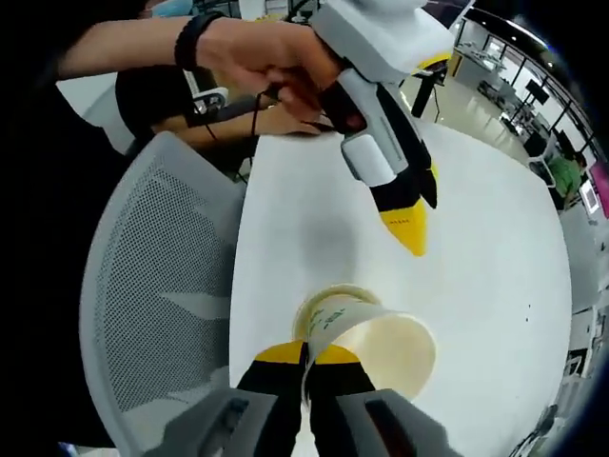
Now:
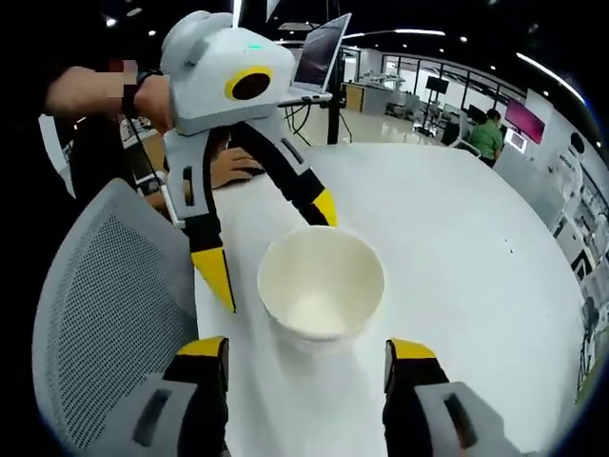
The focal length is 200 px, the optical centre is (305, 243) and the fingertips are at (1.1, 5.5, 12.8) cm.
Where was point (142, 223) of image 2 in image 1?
[188, 172]
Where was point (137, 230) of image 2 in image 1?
[184, 181]
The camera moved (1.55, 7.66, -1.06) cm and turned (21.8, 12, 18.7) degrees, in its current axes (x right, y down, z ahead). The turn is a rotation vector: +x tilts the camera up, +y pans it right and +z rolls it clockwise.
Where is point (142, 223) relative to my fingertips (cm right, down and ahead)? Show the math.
Same point in image 1: (188, 172)
Lens distortion: large, but it mostly cancels out here
Without the rotation = (188, 172) rotated by (-21.8, -12, -18.7) degrees = (121, 299)
Shift in y = 299 − 223 = 76 px
Pixels from centre = 299 − 243 = 56 px
Depth = (focal length × move down − pixels from centre × move ahead) ÷ shift = (200 × 7.66 − 56 × (-1.06)) ÷ 76 = (1532 − (-59.36)) ÷ 76 = 1591.36 ÷ 76 = 20.9 cm
Right of the camera ≈ -22.8 cm
Down from the camera ≈ -2.8 cm
From the fingertips = (right, down, depth) − fingertips = (-22.8, -2.8, 20.9) − (1.1, 5.5, 12.8) = (-23.9, -8.3, 8.1) cm
Is that point where the fingertips would close? no
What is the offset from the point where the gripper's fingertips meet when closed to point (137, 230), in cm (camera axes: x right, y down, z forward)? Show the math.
Same point in image 1: (184, 181)
Lens distortion: large, but it mostly cancels out here
Without the rotation = (184, 181) rotated by (-21.8, -12, -18.7) degrees = (116, 310)
Shift in y = 310 − 230 = 80 px
Pixels from centre = 310 − 243 = 67 px
Depth = (focal length × move down − pixels from centre × move ahead) ÷ shift = (200 × 7.66 − 67 × (-1.06)) ÷ 80 = (1532 − (-71.02)) ÷ 80 = 1603.02 ÷ 80 = 20.0 cm
Right of the camera ≈ -22.9 cm
Down from the camera ≈ -1.7 cm
From the fingertips = (right, down, depth) − fingertips = (-22.9, -1.7, 20.0) − (1.1, 5.5, 12.8) = (-24.0, -7.2, 7.2) cm
Is that point where the fingertips would close? no
